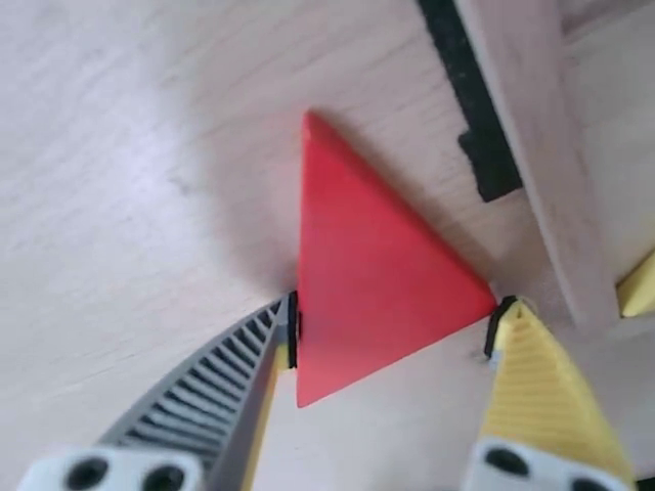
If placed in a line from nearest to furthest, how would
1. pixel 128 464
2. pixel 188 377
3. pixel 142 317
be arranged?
pixel 128 464 < pixel 188 377 < pixel 142 317

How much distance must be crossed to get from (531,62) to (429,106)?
0.017 m

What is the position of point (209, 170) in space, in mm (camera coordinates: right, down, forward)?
(-20, -13, 86)

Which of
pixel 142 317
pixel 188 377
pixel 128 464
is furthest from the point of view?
pixel 142 317

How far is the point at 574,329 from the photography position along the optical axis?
5.14 inches

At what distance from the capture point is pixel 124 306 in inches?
4.34

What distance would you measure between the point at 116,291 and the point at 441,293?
7.6cm

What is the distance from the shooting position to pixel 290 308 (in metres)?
0.112

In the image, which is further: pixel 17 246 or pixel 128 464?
pixel 17 246

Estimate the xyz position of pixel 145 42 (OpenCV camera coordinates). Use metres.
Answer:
(-0.025, -0.029, 0.069)

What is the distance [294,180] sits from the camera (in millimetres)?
91

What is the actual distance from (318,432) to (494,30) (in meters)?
0.142

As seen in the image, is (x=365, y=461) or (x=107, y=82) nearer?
(x=107, y=82)

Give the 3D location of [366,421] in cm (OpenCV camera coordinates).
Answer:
(1.7, 6.3, 16.2)

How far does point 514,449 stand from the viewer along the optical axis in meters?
0.073

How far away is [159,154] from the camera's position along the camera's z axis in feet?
0.269

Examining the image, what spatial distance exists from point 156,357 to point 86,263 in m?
0.038

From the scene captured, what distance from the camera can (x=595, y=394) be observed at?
0.513 ft

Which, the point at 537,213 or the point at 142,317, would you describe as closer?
the point at 537,213

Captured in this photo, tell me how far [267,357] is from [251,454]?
0.066ft

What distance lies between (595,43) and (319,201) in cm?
5.2

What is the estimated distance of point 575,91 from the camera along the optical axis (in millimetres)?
76

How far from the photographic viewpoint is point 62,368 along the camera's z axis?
12.8cm
